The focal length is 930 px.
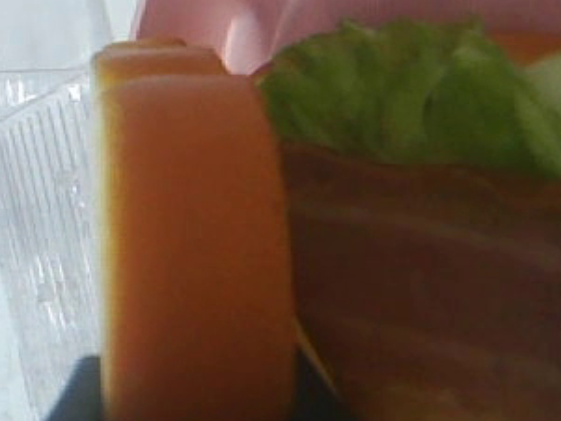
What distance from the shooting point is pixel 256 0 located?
0.224m

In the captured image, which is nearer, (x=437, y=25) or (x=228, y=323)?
(x=228, y=323)

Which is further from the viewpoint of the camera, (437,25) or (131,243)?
(437,25)

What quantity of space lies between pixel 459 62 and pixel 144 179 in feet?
0.253

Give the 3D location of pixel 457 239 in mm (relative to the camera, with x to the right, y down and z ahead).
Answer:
(29, 5, 161)

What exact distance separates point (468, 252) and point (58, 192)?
23.6cm

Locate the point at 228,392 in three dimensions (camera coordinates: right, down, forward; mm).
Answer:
(-5, 18, 92)

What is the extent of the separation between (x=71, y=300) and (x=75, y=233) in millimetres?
31

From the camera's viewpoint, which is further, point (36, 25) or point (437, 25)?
point (36, 25)

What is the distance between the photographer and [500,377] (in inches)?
6.21

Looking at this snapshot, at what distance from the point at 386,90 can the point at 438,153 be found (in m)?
0.017

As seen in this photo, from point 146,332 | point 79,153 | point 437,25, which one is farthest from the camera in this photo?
point 79,153

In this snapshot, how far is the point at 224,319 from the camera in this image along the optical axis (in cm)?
9.1

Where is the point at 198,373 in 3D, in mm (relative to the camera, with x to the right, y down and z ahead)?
(-8, 16, 91)

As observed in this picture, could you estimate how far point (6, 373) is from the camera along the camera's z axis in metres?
0.423

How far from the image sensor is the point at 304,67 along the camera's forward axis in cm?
19.0

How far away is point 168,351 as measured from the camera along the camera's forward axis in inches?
3.56

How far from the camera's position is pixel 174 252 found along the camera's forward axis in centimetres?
9.0

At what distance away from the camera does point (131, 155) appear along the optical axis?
3.70 inches

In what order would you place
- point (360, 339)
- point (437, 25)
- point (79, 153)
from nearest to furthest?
point (437, 25) < point (360, 339) < point (79, 153)

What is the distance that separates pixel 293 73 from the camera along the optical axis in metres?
0.193

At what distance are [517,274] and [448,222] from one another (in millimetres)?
16
